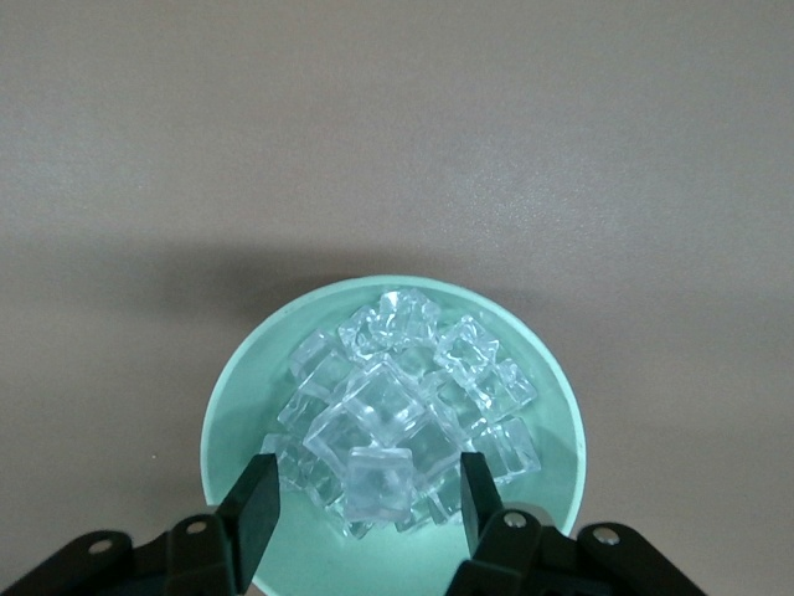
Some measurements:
(1) How wide is the ice cube located at (467, 348) where the fingers would close on it?
Solution: 21 millimeters
(2) depth of the ice cube located at (467, 348)
Solution: 186 millimeters
(3) So how far away from us is the pale green bowl in this picture?
Solution: 192 millimeters
